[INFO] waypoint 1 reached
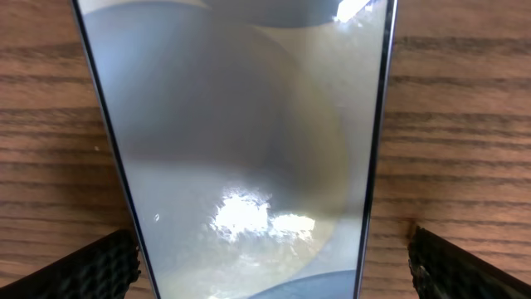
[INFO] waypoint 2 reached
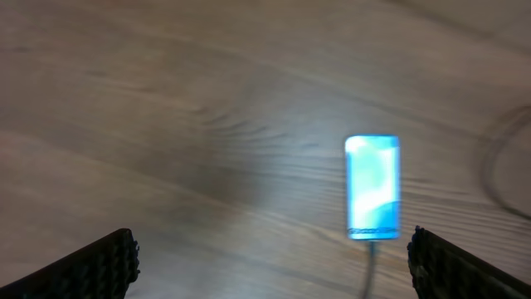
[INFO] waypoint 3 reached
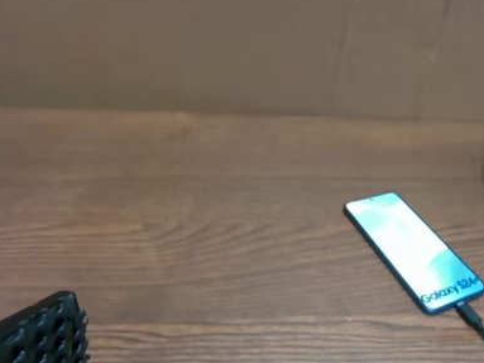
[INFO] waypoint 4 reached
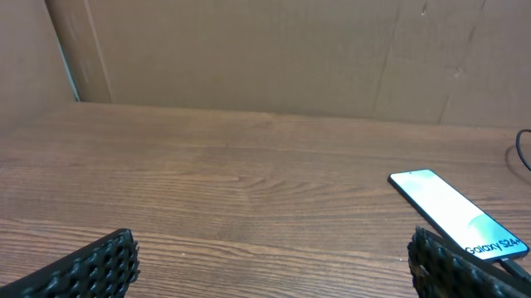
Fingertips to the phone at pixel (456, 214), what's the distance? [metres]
The straight-line distance between the gripper tips and the phone at pixel (456, 214) is 0.342 metres.
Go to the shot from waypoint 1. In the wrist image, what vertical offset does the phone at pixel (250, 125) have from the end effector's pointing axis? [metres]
According to the wrist camera, the phone at pixel (250, 125) sits relative to the claw's center line at 0.044 metres up.
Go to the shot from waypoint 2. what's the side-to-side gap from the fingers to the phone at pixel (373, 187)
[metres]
The side offset from the fingertips to the phone at pixel (373, 187) works out to 0.163 metres to the right.
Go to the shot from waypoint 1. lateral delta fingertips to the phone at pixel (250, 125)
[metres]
The left/right gap between the gripper fingers and the phone at pixel (250, 125) measures 0.004 metres to the left.
